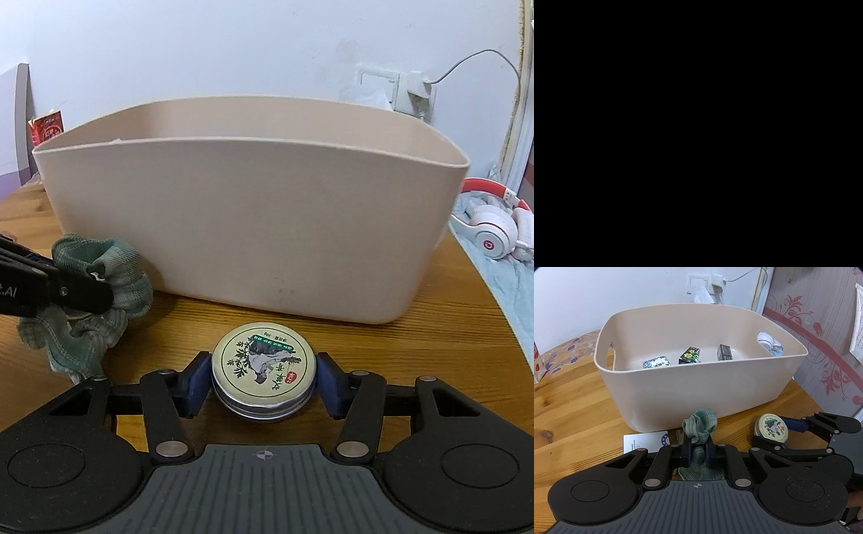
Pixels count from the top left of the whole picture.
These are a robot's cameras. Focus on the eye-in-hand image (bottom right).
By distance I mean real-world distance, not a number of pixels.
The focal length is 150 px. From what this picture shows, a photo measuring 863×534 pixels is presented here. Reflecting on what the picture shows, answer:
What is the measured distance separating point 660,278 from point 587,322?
30.9 cm

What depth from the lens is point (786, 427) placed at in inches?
7.64

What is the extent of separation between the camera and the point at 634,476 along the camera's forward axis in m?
0.068

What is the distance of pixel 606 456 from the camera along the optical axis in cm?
17.1

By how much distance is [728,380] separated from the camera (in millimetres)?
150

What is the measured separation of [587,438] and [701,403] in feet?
0.583

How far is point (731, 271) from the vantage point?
1.610 feet

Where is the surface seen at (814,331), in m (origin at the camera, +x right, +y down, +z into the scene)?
(0.510, -0.306, 0.470)

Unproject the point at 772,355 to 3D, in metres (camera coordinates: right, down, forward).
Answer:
(0.152, -0.092, 0.275)

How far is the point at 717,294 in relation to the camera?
1.816 ft

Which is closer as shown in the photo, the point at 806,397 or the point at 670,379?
the point at 670,379

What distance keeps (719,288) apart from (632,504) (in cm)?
70.9

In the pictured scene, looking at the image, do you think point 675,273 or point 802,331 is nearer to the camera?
point 675,273

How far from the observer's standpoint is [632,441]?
0.177m

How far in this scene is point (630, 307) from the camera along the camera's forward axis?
0.444 meters

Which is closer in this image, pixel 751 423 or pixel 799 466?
pixel 799 466

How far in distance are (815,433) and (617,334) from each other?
0.350 meters
